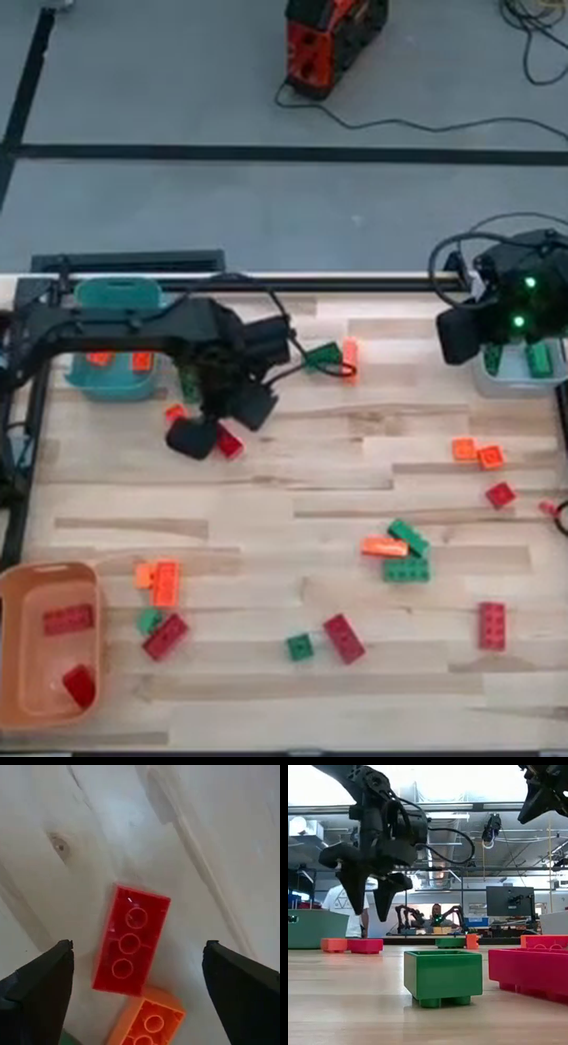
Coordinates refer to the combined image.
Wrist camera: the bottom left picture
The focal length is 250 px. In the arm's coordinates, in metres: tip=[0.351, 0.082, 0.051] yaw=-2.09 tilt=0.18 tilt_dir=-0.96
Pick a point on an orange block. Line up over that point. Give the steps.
Orange block: pixel (147, 1020)
Spot straight below the gripper: (129, 928)
Gap right in the picture: about 0.013 m
Gap up in the picture: about -0.063 m
Picture right, in the arm's axes = (cos(yaw), sin(yaw)) = (cos(-2.09), sin(-2.09)) = (-0.496, -0.868)
Picture up, in the arm's axes = (-sin(yaw), cos(yaw)) = (0.868, -0.496)
Move = gap right * picture right + gap up * picture up = 0.013 * (-0.496, -0.868) + (-0.063) * (0.868, -0.496) = (-0.061, 0.020) m
New position = tip + move = (0.351, 0.082) + (-0.061, 0.020) = (0.290, 0.102) m
Distance to move = sqrt((-0.061)^2 + 0.020^2) = 0.064 m
Lined up before moving (within 0.02 m)? 0.064 >= 0.02, so no
